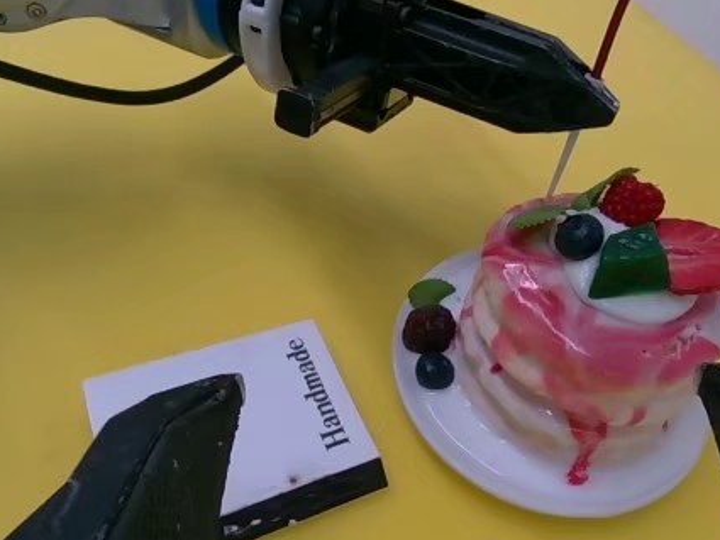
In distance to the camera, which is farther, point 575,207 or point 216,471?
point 575,207

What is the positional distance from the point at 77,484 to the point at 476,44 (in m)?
0.184

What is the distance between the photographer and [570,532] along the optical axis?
0.214 metres

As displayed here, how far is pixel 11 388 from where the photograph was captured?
0.781 ft

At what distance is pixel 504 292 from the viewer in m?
0.202

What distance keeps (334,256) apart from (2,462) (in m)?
0.145

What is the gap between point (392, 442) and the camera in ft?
0.765

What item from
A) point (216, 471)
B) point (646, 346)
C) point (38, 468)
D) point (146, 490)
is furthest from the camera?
point (38, 468)

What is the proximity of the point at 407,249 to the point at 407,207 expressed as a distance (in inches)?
1.09

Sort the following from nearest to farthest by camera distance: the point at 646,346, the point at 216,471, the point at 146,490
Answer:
the point at 146,490
the point at 216,471
the point at 646,346

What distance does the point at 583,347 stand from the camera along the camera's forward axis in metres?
0.184

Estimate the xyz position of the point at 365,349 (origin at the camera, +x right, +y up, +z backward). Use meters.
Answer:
(0.002, -0.031, -0.260)

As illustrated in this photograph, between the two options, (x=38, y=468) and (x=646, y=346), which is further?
(x=38, y=468)

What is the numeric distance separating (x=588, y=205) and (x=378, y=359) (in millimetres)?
99

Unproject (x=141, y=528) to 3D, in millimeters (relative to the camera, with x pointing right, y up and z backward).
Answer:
(-22, -26, -67)

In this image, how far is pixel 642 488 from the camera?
0.701ft

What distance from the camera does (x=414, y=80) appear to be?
0.226 meters

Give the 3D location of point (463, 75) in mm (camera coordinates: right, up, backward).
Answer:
(34, 63, -217)

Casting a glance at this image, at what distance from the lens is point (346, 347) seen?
0.854ft

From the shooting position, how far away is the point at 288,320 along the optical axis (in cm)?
26.8

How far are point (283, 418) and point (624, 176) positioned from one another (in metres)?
0.139

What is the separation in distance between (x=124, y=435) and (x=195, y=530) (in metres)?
0.015
